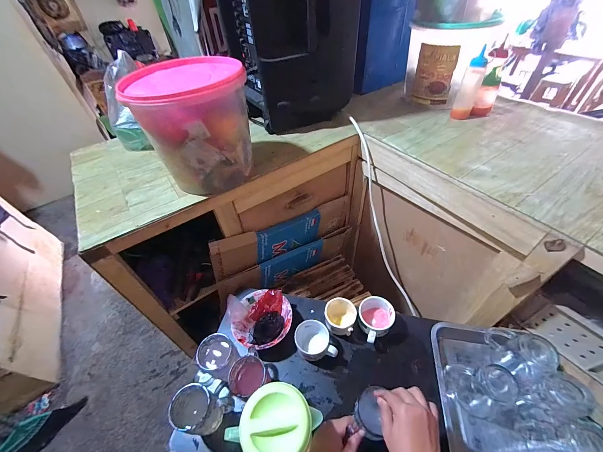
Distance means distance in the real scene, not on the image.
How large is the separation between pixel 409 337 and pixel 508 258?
30.4 centimetres

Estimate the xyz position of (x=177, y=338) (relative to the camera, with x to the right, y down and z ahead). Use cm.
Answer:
(-40.1, 36.4, 83.4)

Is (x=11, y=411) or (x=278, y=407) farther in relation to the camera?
(x=11, y=411)

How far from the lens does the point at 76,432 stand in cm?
122.5

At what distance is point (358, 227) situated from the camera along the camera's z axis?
1.039 metres

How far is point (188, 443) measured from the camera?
0.547 metres

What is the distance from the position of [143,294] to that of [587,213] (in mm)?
1063

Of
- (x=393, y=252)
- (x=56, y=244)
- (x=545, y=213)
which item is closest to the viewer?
(x=545, y=213)

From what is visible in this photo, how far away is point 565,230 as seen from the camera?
0.496 meters

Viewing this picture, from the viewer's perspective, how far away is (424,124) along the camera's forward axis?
2.726 feet

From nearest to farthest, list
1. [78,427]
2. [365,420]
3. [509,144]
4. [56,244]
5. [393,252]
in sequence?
[365,420], [509,144], [393,252], [78,427], [56,244]

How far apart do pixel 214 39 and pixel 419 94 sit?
87.0cm

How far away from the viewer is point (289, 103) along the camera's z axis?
30.55 inches

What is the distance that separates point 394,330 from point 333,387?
0.679 ft

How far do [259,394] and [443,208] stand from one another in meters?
0.612

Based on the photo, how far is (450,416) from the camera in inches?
20.33

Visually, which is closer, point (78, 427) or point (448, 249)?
point (448, 249)

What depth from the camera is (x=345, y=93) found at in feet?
2.732

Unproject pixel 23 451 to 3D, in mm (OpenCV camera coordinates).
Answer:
(-1306, 1061, 1211)

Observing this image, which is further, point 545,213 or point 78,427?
point 78,427

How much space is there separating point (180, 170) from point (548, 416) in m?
0.899

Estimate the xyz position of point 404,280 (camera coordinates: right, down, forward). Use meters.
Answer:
(0.383, 0.203, 0.959)

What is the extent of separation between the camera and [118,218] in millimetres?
605
